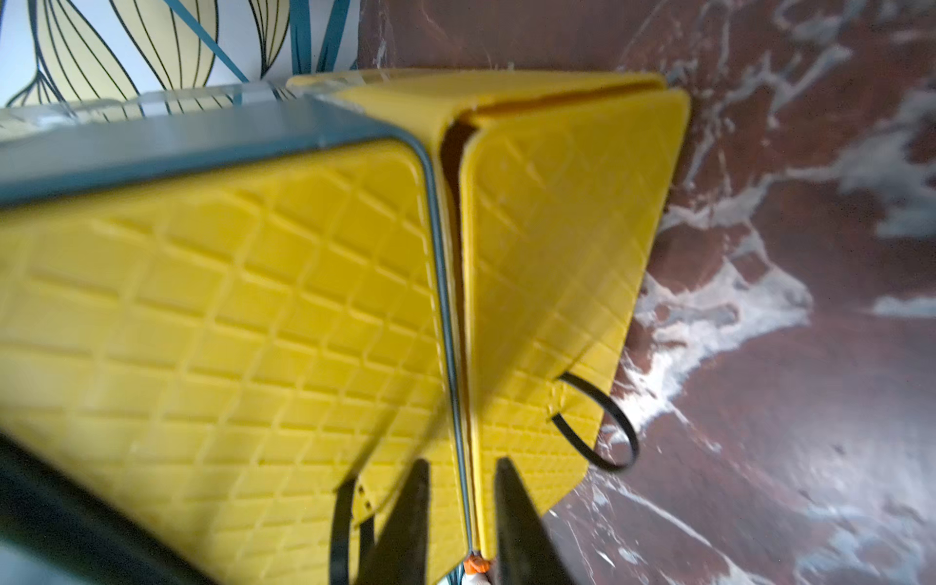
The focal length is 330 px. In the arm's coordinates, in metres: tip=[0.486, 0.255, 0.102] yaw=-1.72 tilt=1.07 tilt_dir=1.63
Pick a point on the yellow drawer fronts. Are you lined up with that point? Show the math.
Yellow drawer fronts: at (253, 304)
Going straight down, the gripper lands at: (593, 395)
Gap right in the picture ~ -0.017 m
Gap up in the picture ~ 0.060 m
Picture right, in the arm's axes = (cos(yaw), sin(yaw)) = (cos(-1.72), sin(-1.72)) = (-0.149, -0.989)
Picture up, in the arm's axes = (-sin(yaw), cos(yaw)) = (0.989, -0.149)
Move = gap right * picture right + gap up * picture up = -0.017 * (-0.149, -0.989) + 0.060 * (0.989, -0.149) = (0.062, 0.008) m
Goal = tip + move = (0.486, 0.255) + (0.062, 0.008) = (0.548, 0.263) m
Distance to move = sqrt(0.062**2 + 0.008**2) = 0.063 m
Lined up (within 0.02 m)? 0.063 >= 0.02, so no
